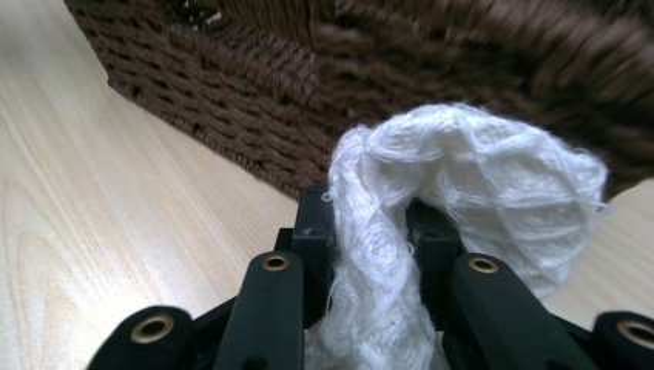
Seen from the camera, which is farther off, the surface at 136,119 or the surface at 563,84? surface at 136,119
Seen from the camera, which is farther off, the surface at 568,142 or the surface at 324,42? surface at 324,42
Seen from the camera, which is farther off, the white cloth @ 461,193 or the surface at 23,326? surface at 23,326
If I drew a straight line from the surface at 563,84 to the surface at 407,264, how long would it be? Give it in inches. 2.1
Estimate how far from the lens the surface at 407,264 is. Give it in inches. 2.9
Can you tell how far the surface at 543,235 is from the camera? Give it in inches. 3.0
